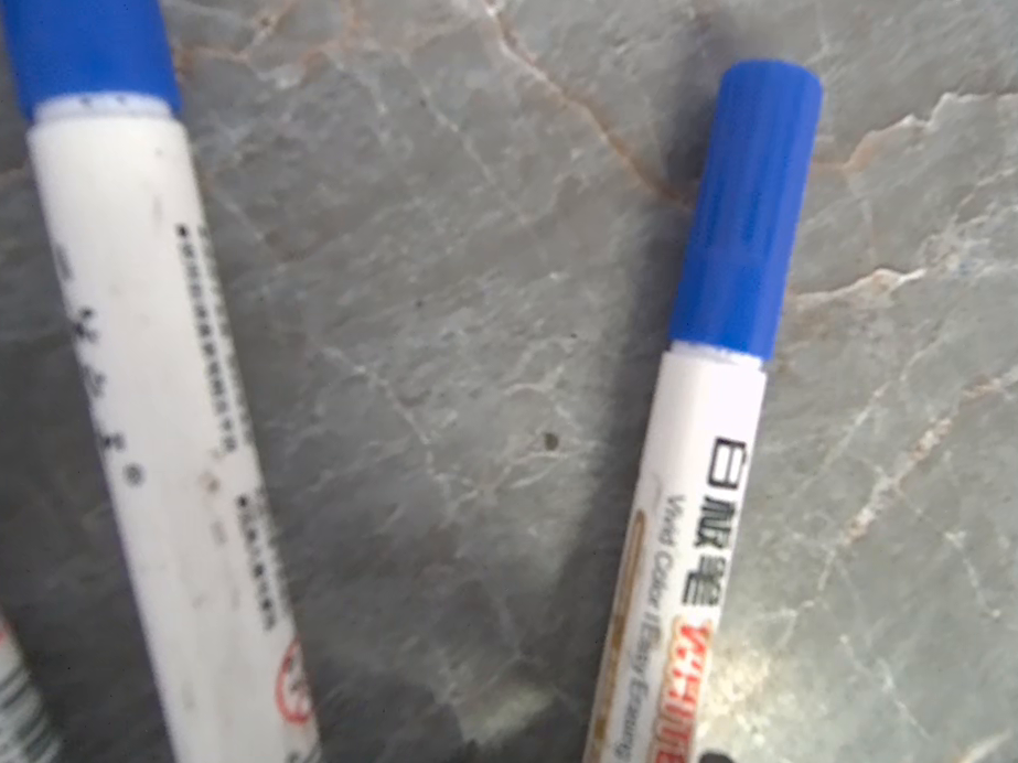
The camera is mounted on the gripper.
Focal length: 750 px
Q1. Would the centre of the photo get closer to the blue cap @ 735,277 if the blue cap @ 735,277 were nudged slightly rightward?
A1. No

Q2. Someone sees this photo reflected in a mirror. Which half, left or right, should they look at to find the blue cap @ 735,277?
A2. Left

